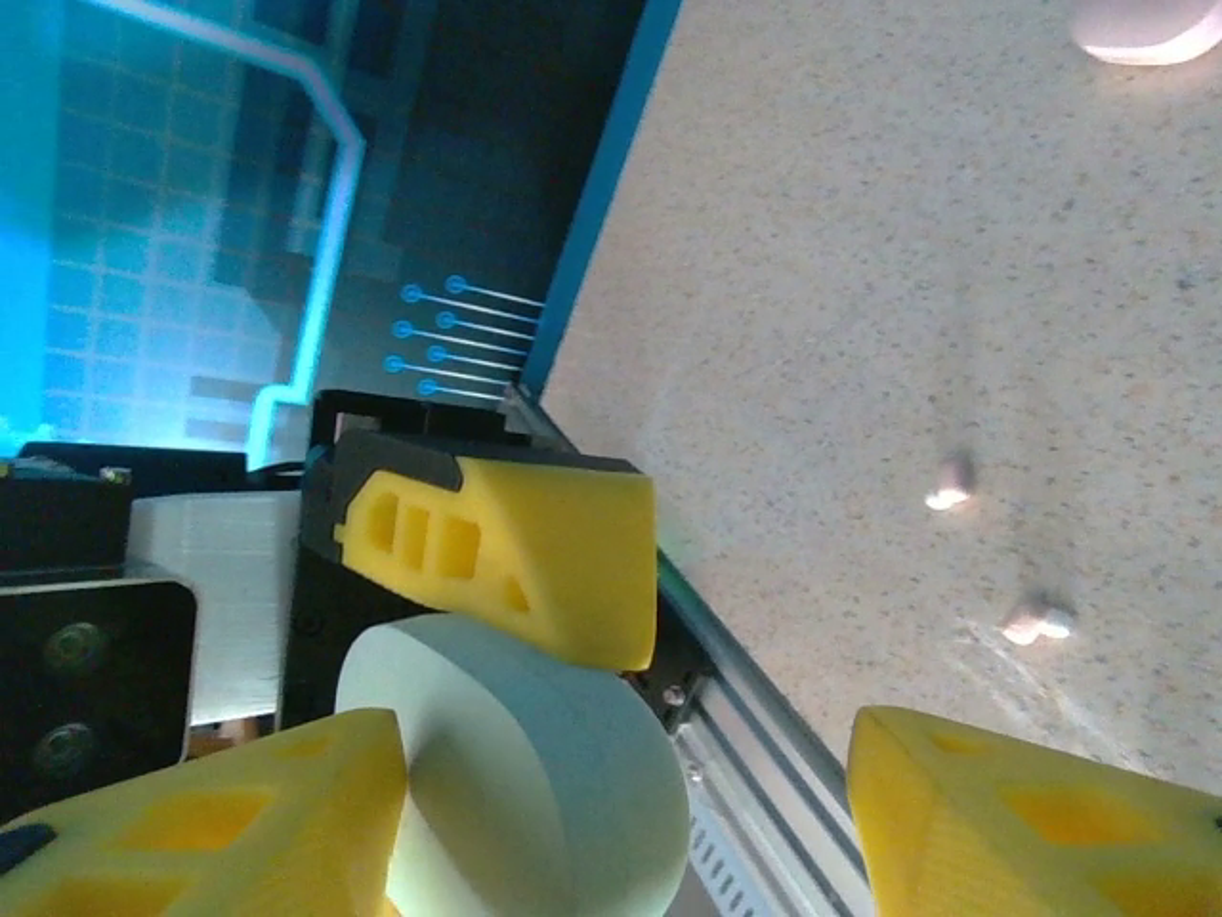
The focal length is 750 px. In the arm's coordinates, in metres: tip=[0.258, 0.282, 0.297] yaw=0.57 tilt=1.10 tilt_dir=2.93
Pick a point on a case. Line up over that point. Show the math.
Case: at (526, 774)
Spot straight below the gripper: (624, 743)
Error right in the image ≈ 0.000 m
Error up in the image ≈ -0.002 m
Image right, in the arm's axes = (cos(yaw), sin(yaw)) = (cos(0.57), sin(0.57)) = (0.842, 0.540)
Image up, in the arm's axes = (-sin(yaw), cos(yaw)) = (-0.540, 0.842)
Move = error right · image right + error up · image up = 0.000 · (0.842, 0.540) + (-0.002) · (-0.540, 0.842) = (0.001, -0.002) m
Target = tip + move = (0.258, 0.282) + (0.001, -0.002) = (0.259, 0.280) m
Distance to move = √(0.001² + (-0.002)²) = 0.002 m
Lined up already (within 0.02 m)? 0.002 < 0.02, so yes
